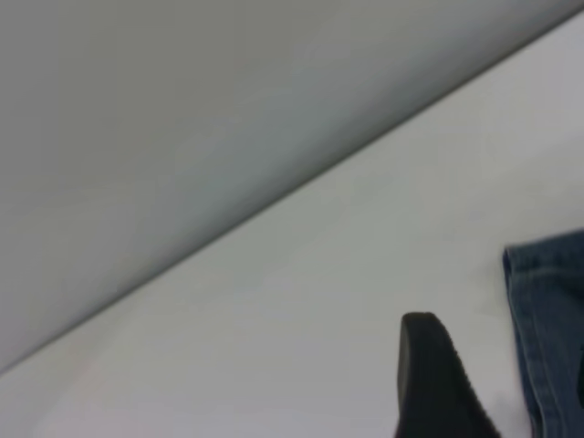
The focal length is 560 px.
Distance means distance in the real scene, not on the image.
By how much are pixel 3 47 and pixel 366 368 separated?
38.6 centimetres

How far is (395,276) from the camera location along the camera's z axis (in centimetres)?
52.3

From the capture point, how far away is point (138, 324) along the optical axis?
2.180 ft

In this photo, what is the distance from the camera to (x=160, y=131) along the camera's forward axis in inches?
20.64

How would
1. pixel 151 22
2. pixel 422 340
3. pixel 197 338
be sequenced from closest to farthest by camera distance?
pixel 422 340 < pixel 151 22 < pixel 197 338

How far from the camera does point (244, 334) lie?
58.1 centimetres

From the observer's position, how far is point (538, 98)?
1.812 ft

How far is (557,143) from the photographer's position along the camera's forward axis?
1.714ft

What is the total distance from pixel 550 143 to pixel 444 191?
0.340 ft

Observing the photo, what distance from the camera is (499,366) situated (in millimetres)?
457

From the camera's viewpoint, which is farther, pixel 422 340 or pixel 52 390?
pixel 52 390

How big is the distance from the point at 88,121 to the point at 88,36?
8.5 centimetres

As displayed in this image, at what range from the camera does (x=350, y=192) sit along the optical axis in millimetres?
596

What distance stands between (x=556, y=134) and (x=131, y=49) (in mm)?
385

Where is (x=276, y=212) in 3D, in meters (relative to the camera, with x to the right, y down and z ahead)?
(-0.025, -0.015, 0.637)

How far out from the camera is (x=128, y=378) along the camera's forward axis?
2.074 ft

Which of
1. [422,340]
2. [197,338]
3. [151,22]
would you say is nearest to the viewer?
[422,340]

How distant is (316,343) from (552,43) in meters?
0.387

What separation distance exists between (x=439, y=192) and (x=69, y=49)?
0.346 meters

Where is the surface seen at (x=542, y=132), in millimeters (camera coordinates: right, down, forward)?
(230, -88, 534)

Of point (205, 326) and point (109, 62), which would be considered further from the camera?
point (205, 326)

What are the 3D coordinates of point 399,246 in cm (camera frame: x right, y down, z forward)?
(9.6, 2.1, 53.6)

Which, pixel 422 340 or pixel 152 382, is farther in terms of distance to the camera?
pixel 152 382
